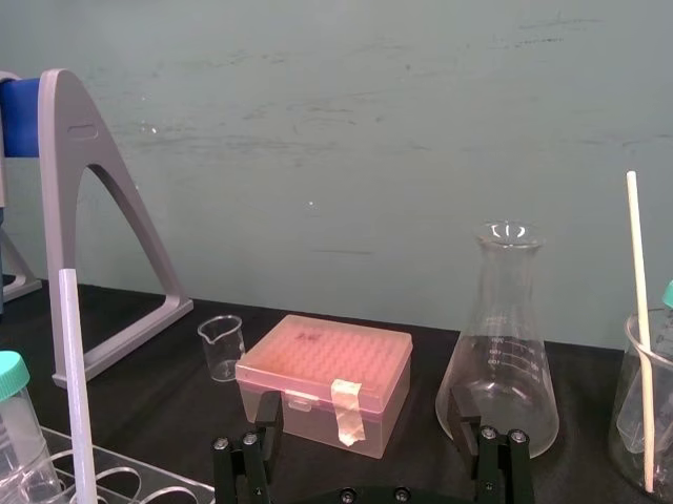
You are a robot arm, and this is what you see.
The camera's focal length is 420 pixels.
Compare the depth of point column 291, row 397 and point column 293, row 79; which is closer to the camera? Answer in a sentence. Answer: In the comparison between point column 291, row 397 and point column 293, row 79, the closer to the camera is point column 291, row 397.
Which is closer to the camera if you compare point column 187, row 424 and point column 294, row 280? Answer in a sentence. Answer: Between point column 187, row 424 and point column 294, row 280, the one more in the foreground is point column 187, row 424.
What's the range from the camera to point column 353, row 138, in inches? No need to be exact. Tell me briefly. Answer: The scene depth at point column 353, row 138 is 26 inches.
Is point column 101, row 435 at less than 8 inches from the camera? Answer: no
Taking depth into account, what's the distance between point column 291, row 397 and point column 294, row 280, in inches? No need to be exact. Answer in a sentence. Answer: The actual distance between point column 291, row 397 and point column 294, row 280 is close to 20 inches.
